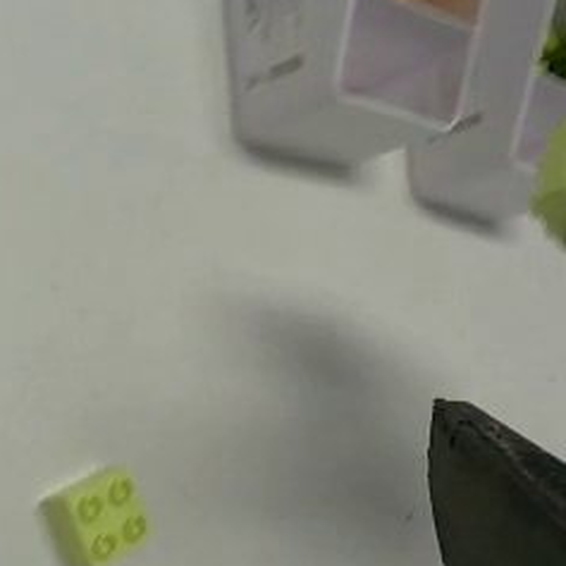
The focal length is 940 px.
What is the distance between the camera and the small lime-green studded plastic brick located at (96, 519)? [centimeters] 36.8 centimeters
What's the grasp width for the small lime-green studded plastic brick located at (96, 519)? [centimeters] 3.6 centimeters
